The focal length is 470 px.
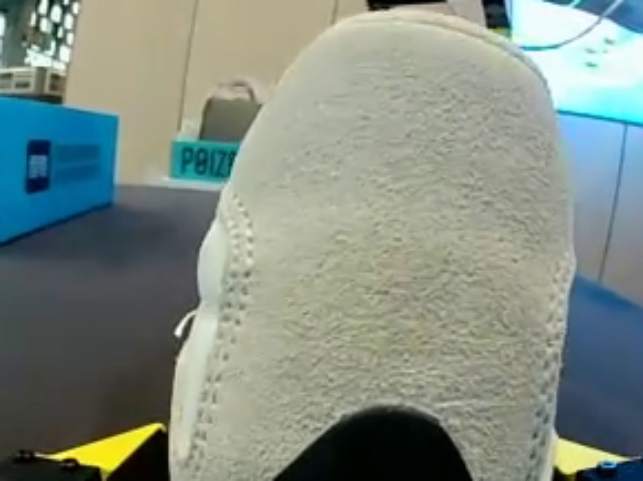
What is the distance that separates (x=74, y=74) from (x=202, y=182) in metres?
1.464

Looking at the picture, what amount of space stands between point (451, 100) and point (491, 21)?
0.395 meters

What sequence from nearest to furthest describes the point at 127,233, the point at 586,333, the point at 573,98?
1. the point at 586,333
2. the point at 127,233
3. the point at 573,98

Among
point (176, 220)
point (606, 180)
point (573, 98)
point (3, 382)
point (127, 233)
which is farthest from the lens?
point (606, 180)

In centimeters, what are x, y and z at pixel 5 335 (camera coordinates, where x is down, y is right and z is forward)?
(4.9, -17.1, 20.7)

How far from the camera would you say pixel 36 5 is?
5.212m

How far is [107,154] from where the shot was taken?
2.127ft

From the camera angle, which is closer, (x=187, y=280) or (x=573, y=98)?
(x=187, y=280)

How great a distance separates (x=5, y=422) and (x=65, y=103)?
2844 mm

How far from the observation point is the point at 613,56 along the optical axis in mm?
1542

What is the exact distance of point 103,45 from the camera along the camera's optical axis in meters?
2.362

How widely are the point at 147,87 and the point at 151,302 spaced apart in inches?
95.23

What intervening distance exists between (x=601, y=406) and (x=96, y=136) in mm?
655

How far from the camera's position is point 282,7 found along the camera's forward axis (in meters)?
2.199

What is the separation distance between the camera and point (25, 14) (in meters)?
5.135

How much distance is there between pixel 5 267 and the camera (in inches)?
12.43

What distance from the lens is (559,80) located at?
1.705m

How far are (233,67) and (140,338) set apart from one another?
229.3 cm

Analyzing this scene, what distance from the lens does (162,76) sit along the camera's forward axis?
7.725ft

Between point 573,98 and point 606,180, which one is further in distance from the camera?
point 606,180

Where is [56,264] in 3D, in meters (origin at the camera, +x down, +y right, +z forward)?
(0.018, -0.219, 0.343)

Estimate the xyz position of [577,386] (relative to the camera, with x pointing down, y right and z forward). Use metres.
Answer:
(0.080, 0.141, 0.223)
